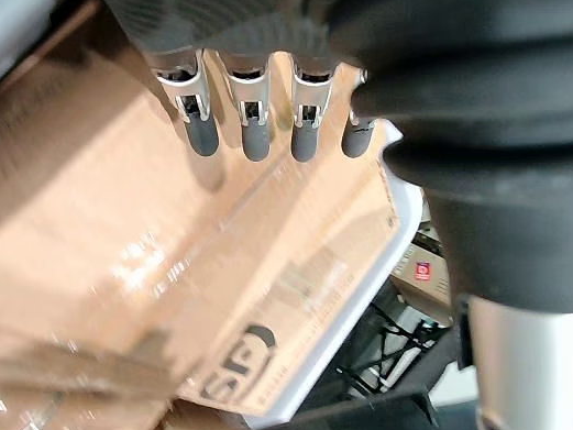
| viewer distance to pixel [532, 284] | 6cm |
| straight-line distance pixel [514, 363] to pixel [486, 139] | 5cm |
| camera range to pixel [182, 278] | 18cm |
